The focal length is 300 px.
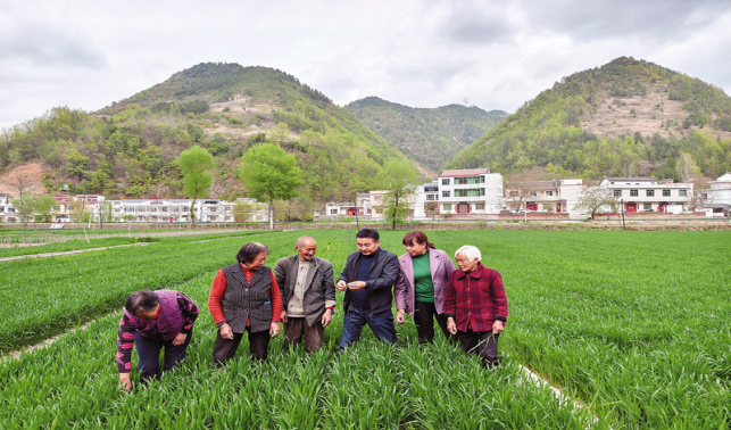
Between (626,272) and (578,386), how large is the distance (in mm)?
9512

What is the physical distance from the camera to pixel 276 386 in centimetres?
290

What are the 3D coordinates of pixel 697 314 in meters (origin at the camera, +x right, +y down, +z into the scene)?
(6.01, 1.80, 5.42)

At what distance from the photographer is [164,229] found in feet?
149

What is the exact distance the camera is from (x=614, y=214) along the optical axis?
48.0 metres

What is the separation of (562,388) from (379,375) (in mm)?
2063

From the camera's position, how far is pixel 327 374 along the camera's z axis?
3.09m

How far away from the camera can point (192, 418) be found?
2264 mm

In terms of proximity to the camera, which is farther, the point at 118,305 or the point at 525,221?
the point at 525,221

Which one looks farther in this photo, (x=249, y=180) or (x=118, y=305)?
(x=249, y=180)

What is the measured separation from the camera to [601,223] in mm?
40625

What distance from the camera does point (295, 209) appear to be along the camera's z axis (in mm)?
62219

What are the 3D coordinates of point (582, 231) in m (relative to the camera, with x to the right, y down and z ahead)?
(25.68, 1.95, 35.41)

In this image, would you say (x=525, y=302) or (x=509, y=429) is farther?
(x=525, y=302)

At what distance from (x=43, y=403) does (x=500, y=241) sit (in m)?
24.9

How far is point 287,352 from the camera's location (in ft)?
12.4

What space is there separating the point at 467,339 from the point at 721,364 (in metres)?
2.72

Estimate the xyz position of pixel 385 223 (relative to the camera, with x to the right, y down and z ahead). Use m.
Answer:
(3.18, 1.33, 46.56)

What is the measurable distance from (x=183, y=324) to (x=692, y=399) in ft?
16.1

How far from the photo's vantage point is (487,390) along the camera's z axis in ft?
8.39

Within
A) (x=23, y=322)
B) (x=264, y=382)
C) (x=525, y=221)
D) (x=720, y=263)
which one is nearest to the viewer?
(x=264, y=382)

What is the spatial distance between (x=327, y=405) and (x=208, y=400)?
1.03 meters

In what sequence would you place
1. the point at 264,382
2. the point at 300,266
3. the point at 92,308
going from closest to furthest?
the point at 264,382
the point at 300,266
the point at 92,308
